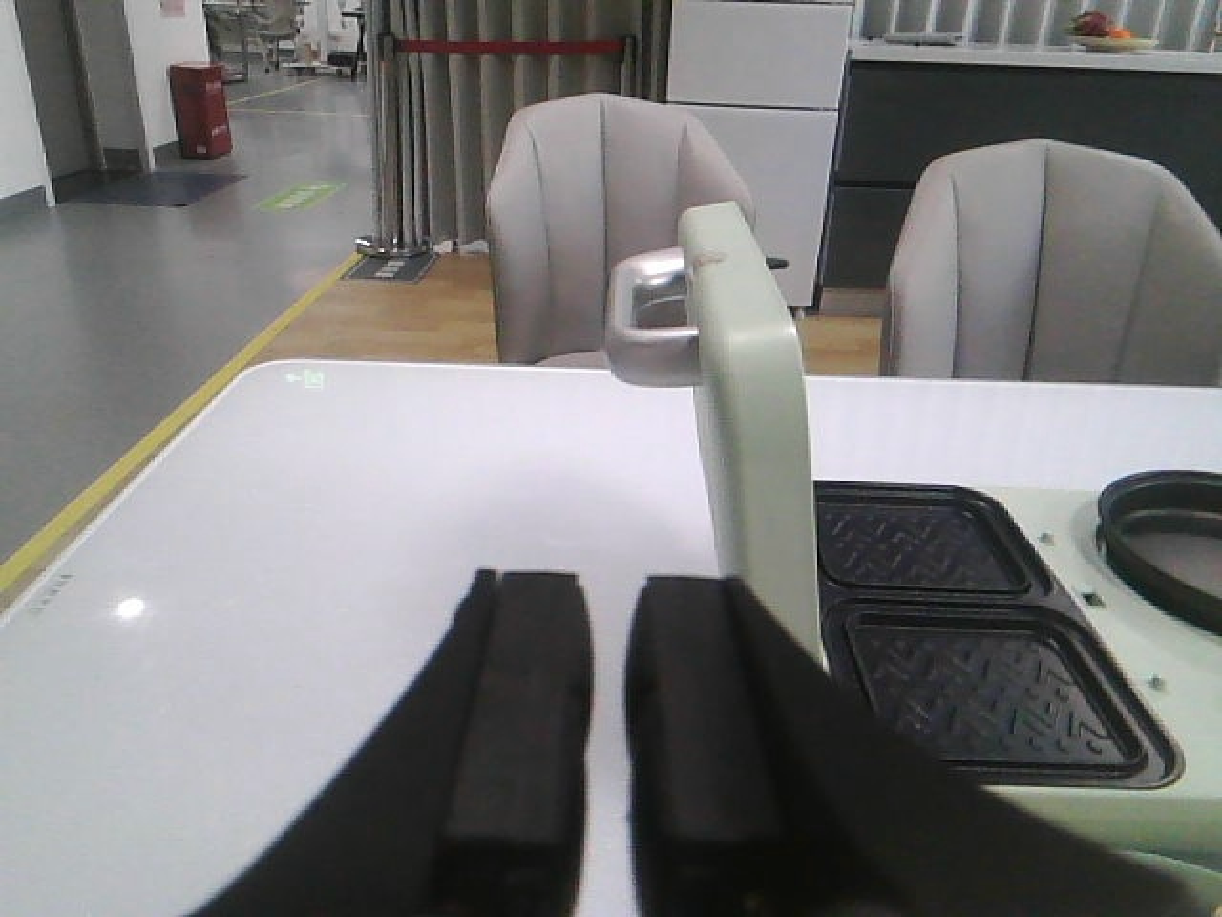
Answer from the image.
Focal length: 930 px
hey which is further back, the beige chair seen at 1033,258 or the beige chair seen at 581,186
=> the beige chair seen at 581,186
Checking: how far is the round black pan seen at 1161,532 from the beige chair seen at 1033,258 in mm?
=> 898 millimetres
